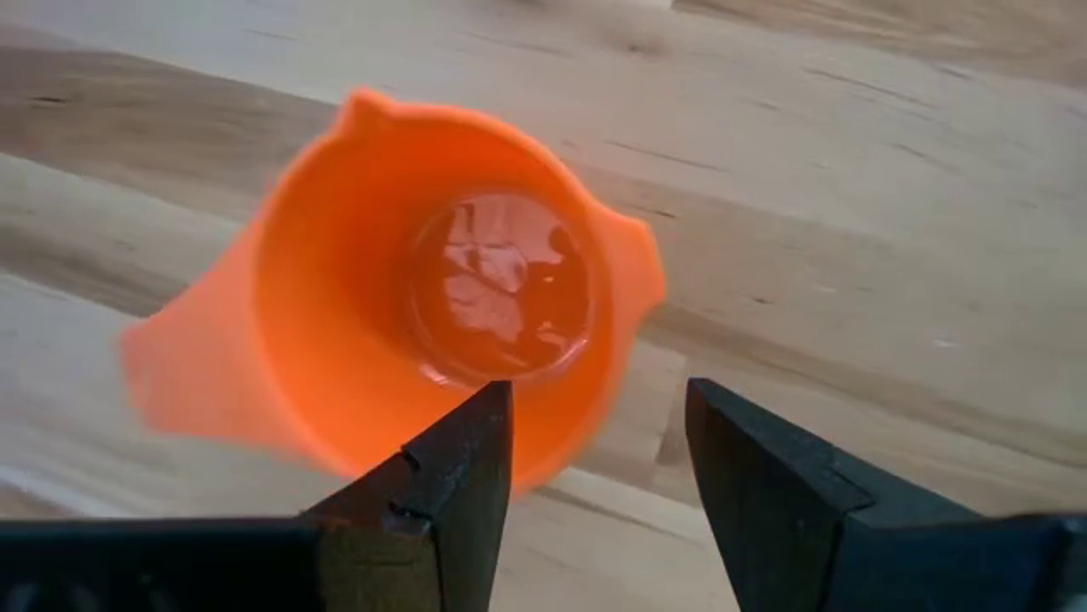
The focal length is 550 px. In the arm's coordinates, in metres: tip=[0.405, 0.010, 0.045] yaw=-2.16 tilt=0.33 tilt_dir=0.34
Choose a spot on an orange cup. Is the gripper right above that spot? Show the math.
Orange cup: pixel (432, 272)
Spot straight below the gripper: (612, 396)
Gap right in the image ≈ -0.060 m
Gap up in the image ≈ 0.020 m
Image right, in the arm's axes = (cos(yaw), sin(yaw)) = (cos(-2.16), sin(-2.16)) = (-0.556, -0.831)
Image up, in the arm's axes = (-sin(yaw), cos(yaw)) = (0.831, -0.556)
Move = gap right × image right + gap up × image up = -0.060 × (-0.556, -0.831) + 0.020 × (0.831, -0.556) = (0.050, 0.039) m
New position = tip + move = (0.405, 0.010) + (0.050, 0.039) = (0.455, 0.049) m
Length of the move = √(0.050² + 0.039²) = 0.063 m
Lined up (within 0.02 m)? 0.063 ≥ 0.02, so no
